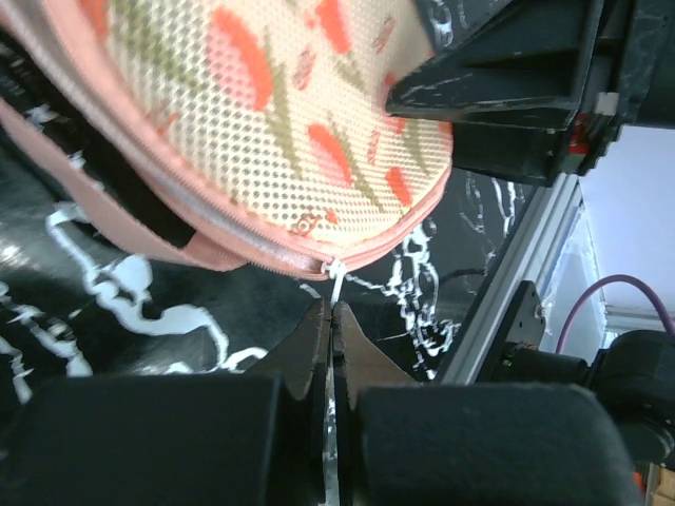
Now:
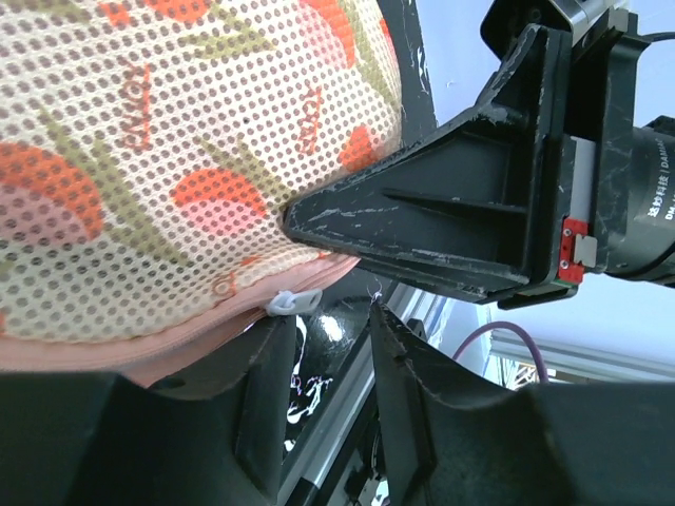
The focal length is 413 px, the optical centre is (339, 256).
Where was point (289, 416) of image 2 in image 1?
[430, 349]
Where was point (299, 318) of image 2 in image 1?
[431, 266]
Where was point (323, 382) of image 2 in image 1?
[453, 325]
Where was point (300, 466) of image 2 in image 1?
hidden
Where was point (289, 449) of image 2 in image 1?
[431, 377]
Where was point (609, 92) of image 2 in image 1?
out of view
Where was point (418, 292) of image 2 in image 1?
[527, 256]
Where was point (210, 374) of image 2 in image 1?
on the gripper
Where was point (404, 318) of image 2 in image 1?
[516, 279]
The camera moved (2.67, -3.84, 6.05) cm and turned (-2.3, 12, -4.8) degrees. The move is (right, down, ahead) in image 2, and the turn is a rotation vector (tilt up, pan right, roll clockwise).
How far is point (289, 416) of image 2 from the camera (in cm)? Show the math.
Same point in image 1: (430, 349)
Lens distortion: small
Without the rotation = (430, 349) rotated by (2.3, -12, 4.8) degrees = (335, 333)
Parallax in y = 333 - 416 = -83 px
Pixels from centre = 333 - 256 = 77 px
Depth = (focal length * move down - pixels from centre * move ahead) / parallax = (413 * (-3.84) - 77 * 6.05) / (-83) = (-1585.92 - 465.85) / (-83) = -2051.77 / (-83) = 24.7 cm
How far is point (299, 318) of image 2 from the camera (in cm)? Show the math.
Same point in image 1: (431, 266)
Lens distortion: small
Without the rotation = (431, 266) rotated by (2.3, -12, 4.8) degrees = (343, 253)
Parallax in y = 253 - 318 = -65 px
Pixels from centre = 253 - 256 = -3 px
Depth = (focal length * move down - pixels from centre * move ahead) / parallax = (413 * (-3.84) - (-3) * 6.05) / (-65) = (-1585.92 - (-18.15)) / (-65) = -1567.77 / (-65) = 24.1 cm
